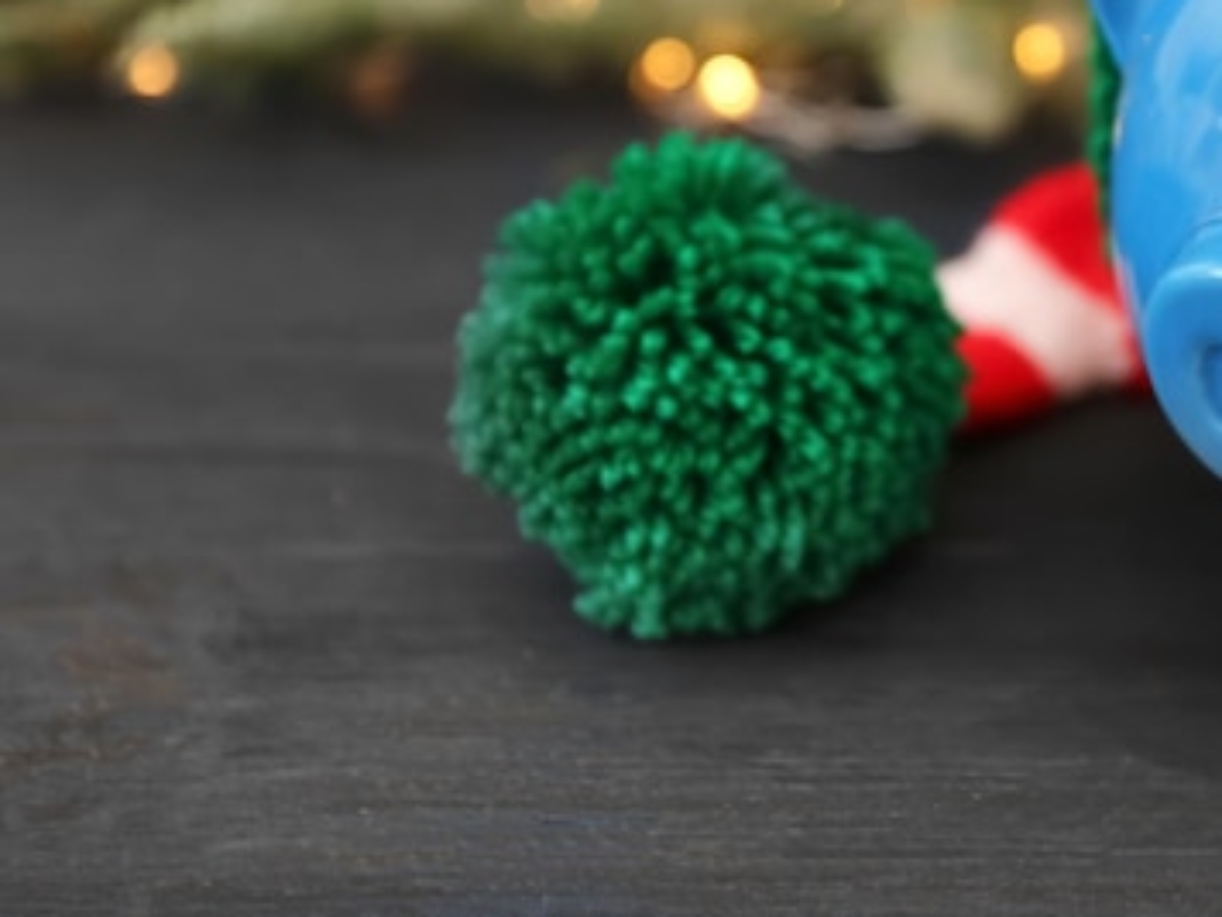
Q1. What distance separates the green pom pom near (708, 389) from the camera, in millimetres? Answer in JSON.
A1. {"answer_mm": 453}

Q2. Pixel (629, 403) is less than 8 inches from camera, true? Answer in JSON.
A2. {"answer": false}

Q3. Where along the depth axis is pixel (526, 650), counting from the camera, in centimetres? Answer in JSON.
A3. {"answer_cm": 46.7}

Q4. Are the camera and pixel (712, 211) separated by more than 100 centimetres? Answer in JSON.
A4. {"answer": false}

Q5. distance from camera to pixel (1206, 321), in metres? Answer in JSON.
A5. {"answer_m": 0.420}

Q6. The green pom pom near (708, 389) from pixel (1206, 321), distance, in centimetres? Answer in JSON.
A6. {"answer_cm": 6.8}

